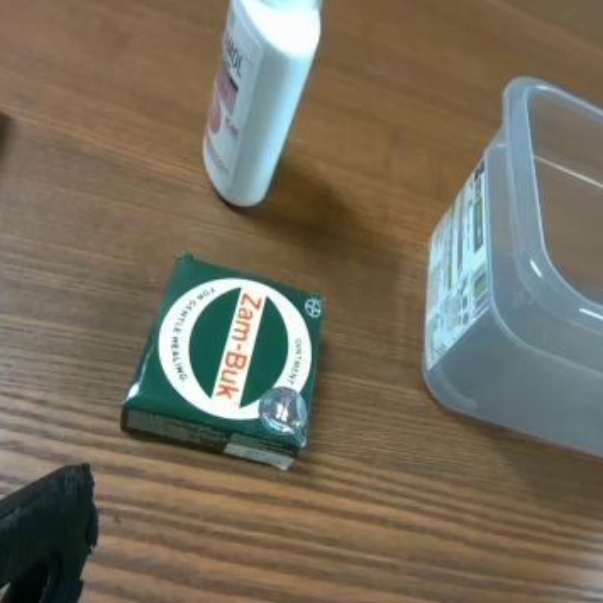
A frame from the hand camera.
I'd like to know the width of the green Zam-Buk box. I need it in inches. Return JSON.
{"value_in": 2.4}
